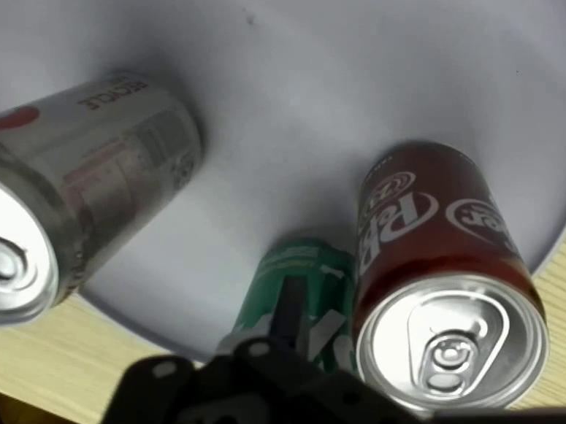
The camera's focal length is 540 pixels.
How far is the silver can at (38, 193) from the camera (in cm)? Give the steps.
True size ≈ 5.7 cm
Opposite edges: (9, 110), (73, 291)
Size in the image = √((73 − 9)² + (291 − 110)²) = 192 px
Depth = focal length × true size / size in the image = 540 × 5.7 / 192 = 16.0 cm
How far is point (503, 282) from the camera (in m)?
0.141
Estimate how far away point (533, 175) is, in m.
0.229
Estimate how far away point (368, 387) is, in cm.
9.6
